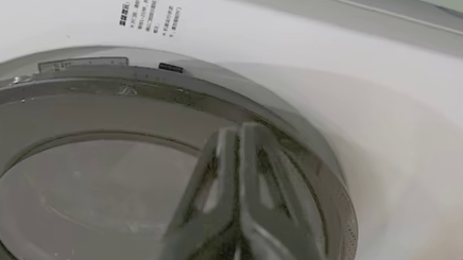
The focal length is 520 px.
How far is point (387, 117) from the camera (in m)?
0.493
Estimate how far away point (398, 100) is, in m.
0.481
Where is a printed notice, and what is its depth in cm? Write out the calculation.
Pixel: (149, 17)
Edges: (120, 9), (180, 22)
Span in the image = sqrt((180 - 120)^2 + (22 - 9)^2) = 61 px
Real span ≈ 4.9 cm
Depth = focal length * real span / span in the image = 520 * 4.9 / 61 = 41.8 cm
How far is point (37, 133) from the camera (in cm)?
46.6
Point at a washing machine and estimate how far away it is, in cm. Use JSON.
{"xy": [17, 40], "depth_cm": 42.1}
